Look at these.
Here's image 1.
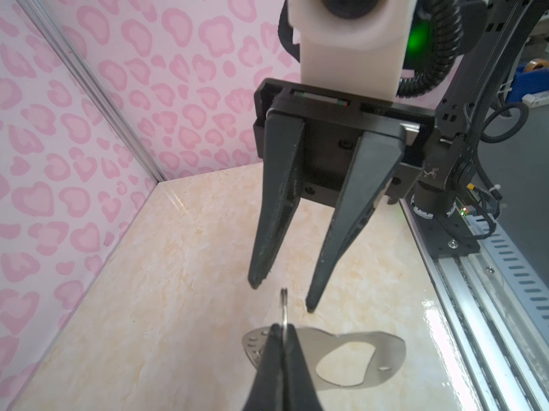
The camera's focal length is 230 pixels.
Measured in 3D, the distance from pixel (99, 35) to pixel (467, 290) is 0.912 m.
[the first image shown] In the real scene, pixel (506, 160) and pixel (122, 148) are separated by 0.986 m, point to point.
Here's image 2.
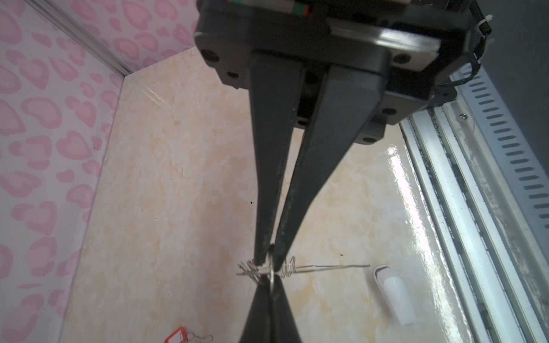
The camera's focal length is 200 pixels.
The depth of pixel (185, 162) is 0.447 m.
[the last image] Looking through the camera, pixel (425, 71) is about 0.083 m away.
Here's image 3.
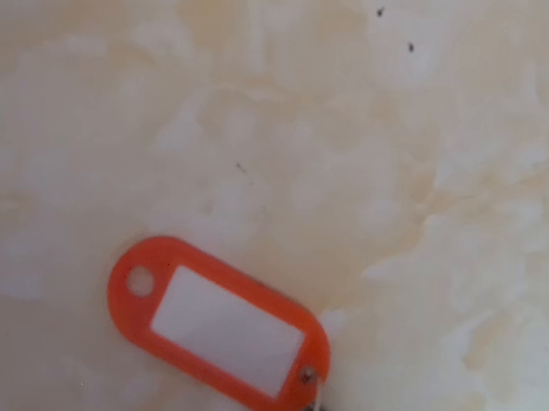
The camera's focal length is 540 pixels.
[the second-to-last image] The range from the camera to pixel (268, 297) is 0.077 m.
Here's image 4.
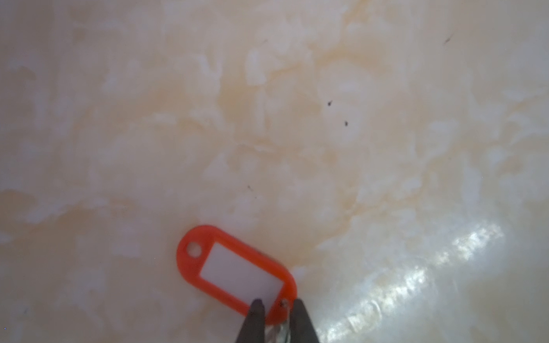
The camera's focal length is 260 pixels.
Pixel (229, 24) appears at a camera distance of 0.095 m.
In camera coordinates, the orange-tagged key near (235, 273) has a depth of 0.102 m.
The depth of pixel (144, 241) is 0.102 m.
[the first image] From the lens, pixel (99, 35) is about 0.581 m away.
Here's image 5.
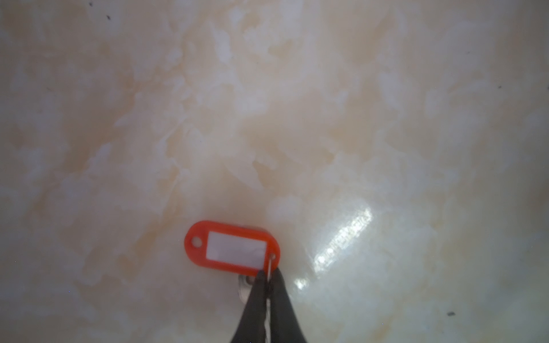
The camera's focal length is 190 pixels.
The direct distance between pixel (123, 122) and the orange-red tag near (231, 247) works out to 0.079 m.
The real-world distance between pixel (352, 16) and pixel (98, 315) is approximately 0.193 m.
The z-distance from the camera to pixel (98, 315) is 0.103 m.
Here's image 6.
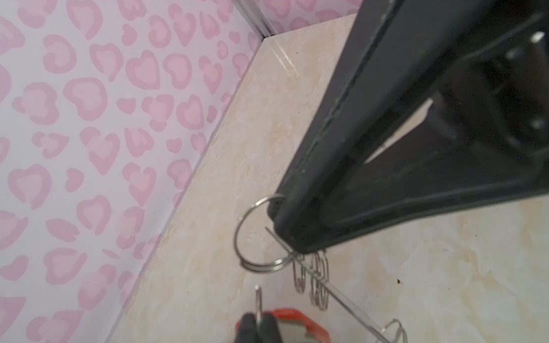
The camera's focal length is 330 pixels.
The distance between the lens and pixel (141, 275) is 0.630 m.
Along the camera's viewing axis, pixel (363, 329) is 0.373 m out.
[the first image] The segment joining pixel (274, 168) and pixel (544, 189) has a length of 0.551 m.
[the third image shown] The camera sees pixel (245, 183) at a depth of 0.115 m.
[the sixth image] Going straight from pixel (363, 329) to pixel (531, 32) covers 0.360 m.
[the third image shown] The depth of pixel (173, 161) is 0.116 m.
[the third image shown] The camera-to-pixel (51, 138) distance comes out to 0.117 m.
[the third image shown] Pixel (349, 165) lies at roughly 0.112 m from the camera.
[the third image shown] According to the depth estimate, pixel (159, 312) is 0.116 m from the camera.
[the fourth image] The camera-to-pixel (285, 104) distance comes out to 0.098 m.
